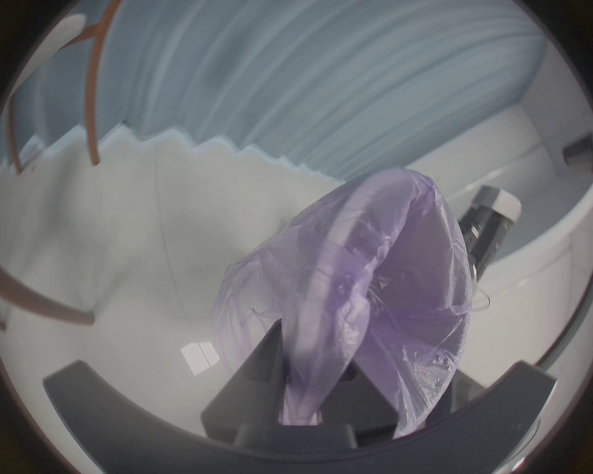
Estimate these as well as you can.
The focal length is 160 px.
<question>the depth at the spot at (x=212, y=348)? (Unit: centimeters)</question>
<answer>33 cm</answer>
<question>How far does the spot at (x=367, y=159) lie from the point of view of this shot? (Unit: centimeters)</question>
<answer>122 cm</answer>
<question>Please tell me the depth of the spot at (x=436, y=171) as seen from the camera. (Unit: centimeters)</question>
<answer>152 cm</answer>
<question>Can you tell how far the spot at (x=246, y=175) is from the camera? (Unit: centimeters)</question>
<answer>67 cm</answer>
